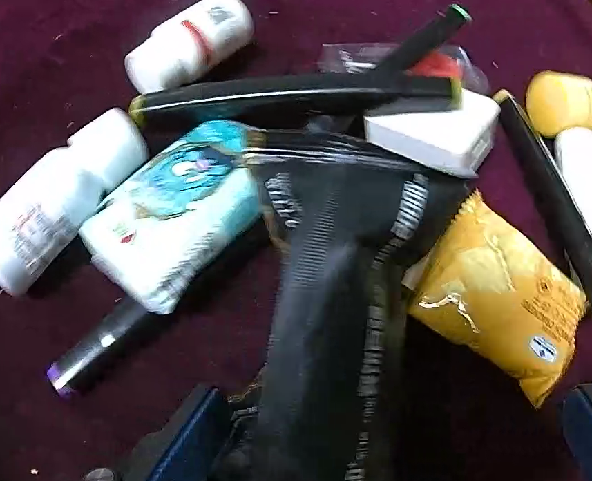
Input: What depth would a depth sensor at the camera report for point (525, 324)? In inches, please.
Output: 5.2 inches.
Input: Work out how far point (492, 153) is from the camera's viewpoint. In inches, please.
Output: 7.8 inches.
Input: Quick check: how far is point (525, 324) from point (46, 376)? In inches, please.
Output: 7.0 inches.
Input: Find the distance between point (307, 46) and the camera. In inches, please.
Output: 8.2 inches.
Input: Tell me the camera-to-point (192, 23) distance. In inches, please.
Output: 6.7 inches.
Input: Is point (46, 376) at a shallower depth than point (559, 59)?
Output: Yep.
